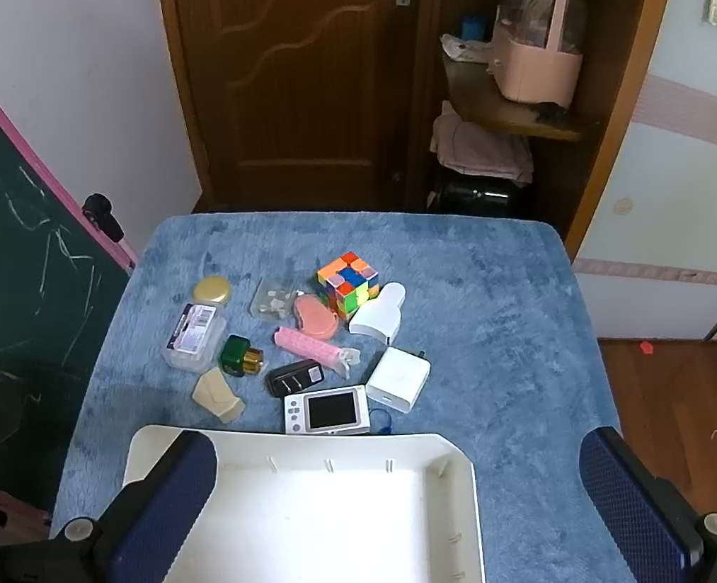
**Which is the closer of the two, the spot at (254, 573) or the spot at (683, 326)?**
spot at (254, 573)

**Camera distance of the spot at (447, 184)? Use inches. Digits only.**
46.8

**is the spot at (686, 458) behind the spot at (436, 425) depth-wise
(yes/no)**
yes

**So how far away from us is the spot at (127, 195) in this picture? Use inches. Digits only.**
46.4

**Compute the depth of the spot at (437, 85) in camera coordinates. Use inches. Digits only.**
51.0

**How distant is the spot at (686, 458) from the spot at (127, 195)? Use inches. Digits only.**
74.3

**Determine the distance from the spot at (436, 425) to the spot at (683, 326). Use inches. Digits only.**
49.9

